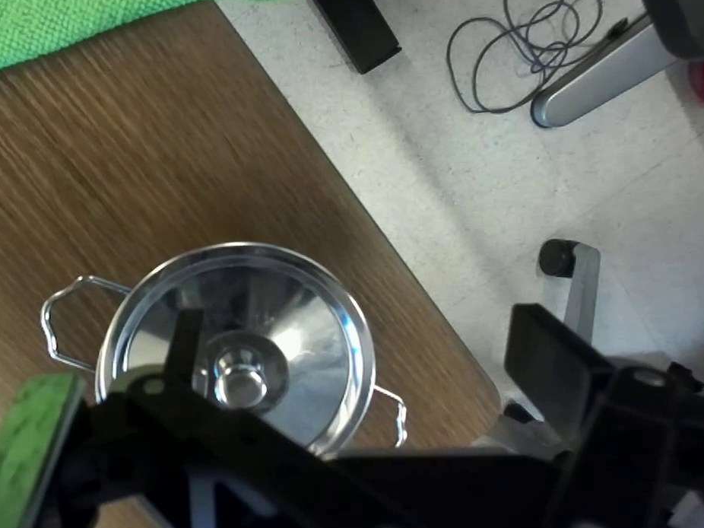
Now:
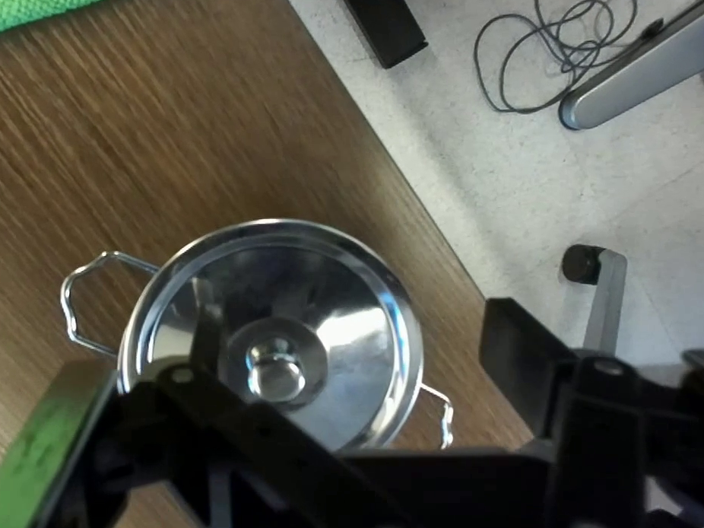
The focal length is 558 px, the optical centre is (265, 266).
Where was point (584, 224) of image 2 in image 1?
[559, 219]
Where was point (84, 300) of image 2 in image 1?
[64, 320]
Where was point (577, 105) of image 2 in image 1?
[548, 104]
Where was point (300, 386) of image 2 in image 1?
[263, 392]
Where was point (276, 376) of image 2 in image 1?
[240, 385]
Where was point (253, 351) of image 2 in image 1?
[220, 362]
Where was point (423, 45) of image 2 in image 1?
[397, 50]
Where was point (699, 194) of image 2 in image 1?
[669, 187]
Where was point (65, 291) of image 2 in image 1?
[44, 313]
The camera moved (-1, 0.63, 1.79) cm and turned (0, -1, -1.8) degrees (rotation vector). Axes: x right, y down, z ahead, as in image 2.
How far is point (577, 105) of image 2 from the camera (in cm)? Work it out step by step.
Same point in image 1: (548, 104)
Lens distortion: small
With the camera's turn undone = (548, 104) rotated by (0, 1, 1.8) degrees = (565, 112)
Parallax in x = 565 - 577 = -12 px
Pixels from centre = 565 - 265 = 300 px
Depth = (focal length * move right - pixels from centre * move ahead) / parallax = (558 * (-1) - 300 * 1.79) / (-12) = (-558 - 537) / (-12) = -1095 / (-12) = 91.2 cm
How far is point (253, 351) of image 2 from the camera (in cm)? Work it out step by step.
Same point in image 1: (220, 362)
Lens distortion: small
With the camera's turn undone = (220, 362) rotated by (0, 1, 1.8) degrees = (227, 361)
Parallax in x = 227 - 253 = -26 px
Pixels from centre = 227 - 265 = -38 px
Depth = (focal length * move right - pixels from centre * move ahead) / parallax = (558 * (-1) - (-38) * 1.79) / (-26) = (-558 - (-68.02)) / (-26) = -489.98 / (-26) = 18.8 cm
